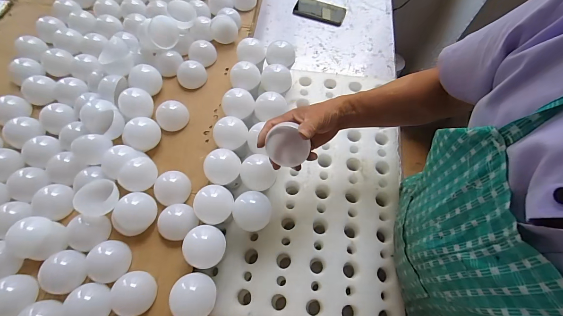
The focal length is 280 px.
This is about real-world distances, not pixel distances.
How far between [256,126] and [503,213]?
389mm

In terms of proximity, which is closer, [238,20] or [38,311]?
[38,311]

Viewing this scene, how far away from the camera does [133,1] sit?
722mm

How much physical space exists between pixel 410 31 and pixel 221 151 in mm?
1294

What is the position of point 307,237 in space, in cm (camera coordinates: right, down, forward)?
(5.0, 15.0, 52.2)

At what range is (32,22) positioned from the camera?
70.7cm

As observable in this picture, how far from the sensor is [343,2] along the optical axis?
0.947 metres

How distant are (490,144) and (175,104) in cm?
53.9

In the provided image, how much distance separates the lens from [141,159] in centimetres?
49.6

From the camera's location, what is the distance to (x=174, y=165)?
542 millimetres

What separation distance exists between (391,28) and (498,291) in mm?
853

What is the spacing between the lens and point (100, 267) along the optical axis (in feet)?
1.456

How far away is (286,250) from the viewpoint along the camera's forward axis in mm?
516

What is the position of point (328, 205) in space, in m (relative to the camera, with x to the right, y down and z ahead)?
(0.092, 0.095, 0.545)

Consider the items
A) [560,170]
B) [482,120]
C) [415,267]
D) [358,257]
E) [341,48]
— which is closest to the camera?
[560,170]

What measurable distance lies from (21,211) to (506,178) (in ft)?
2.303

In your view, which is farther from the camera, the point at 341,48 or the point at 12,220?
the point at 341,48

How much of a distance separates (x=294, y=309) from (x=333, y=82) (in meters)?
0.503

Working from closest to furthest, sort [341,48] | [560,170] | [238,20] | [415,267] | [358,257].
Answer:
[560,170] → [415,267] → [358,257] → [238,20] → [341,48]

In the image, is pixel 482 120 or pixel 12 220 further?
pixel 12 220

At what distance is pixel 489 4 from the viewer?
0.934 metres

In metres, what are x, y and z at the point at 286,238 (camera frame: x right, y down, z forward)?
(0.010, 0.153, 0.523)

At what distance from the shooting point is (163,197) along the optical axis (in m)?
0.505
